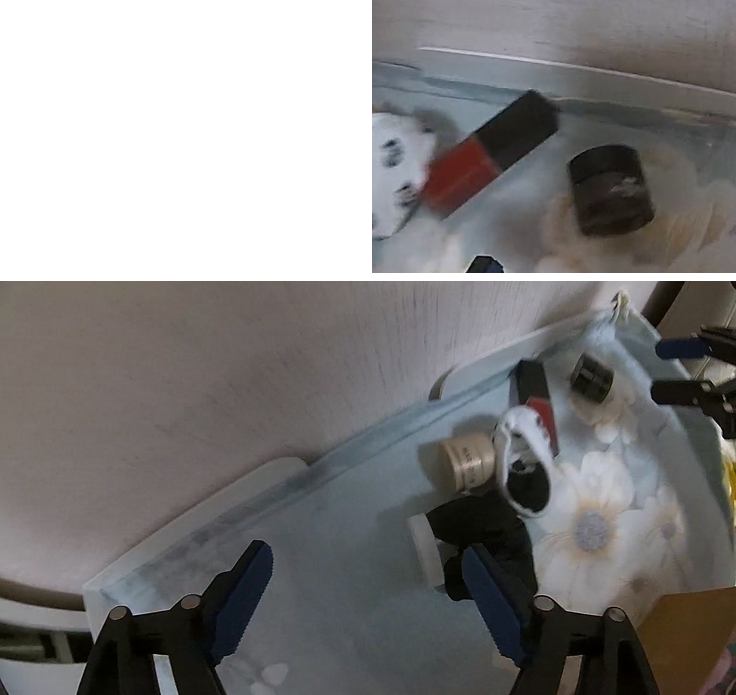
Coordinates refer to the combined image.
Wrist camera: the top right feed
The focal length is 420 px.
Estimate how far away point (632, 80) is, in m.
0.189
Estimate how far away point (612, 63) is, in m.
0.185
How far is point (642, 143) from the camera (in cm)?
21.5
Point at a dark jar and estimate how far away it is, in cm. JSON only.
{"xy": [611, 191], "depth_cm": 17.6}
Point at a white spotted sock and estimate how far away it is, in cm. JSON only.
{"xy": [381, 184], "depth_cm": 18.1}
